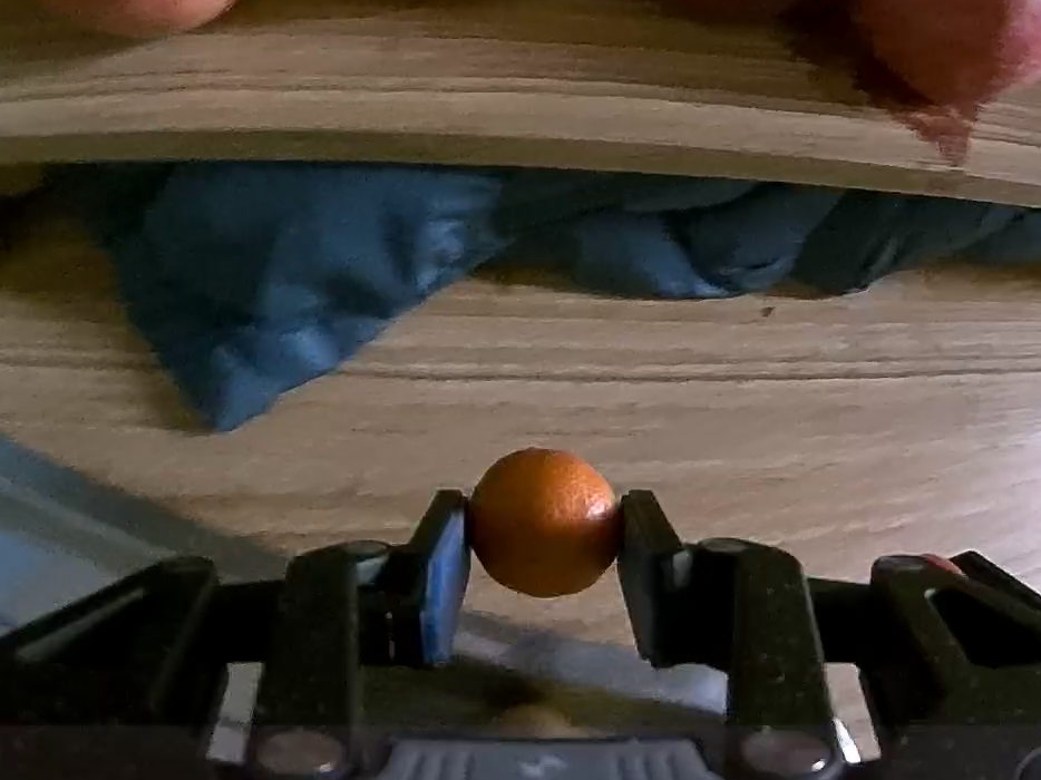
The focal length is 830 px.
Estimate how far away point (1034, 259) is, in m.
0.294
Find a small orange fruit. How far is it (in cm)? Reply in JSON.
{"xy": [544, 523], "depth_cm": 13.8}
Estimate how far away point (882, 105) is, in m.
0.215
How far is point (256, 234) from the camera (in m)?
0.194
